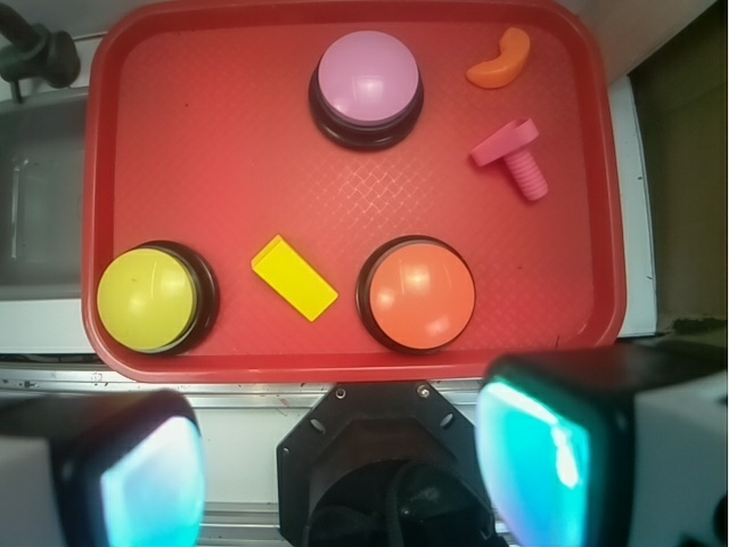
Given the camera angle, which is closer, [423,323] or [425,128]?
[423,323]

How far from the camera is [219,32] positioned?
29.3 centimetres

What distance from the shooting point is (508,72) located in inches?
11.06

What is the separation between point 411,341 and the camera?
0.830 ft

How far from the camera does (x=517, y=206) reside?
293 millimetres

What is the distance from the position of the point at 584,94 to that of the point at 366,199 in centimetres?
20.3

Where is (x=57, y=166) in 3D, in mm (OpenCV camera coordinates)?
(-237, -92, 291)

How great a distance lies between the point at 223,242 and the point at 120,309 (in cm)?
8.6

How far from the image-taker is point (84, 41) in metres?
0.296

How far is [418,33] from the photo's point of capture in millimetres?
297

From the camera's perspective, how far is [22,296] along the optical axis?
0.937 feet

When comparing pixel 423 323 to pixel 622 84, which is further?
pixel 622 84

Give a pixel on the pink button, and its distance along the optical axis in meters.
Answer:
[366, 81], 0.260 meters

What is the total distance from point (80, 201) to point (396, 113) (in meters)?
0.257

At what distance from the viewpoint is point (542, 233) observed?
11.52 inches

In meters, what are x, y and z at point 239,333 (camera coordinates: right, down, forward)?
(-0.080, 0.041, 0.283)

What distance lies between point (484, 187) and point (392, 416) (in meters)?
0.189
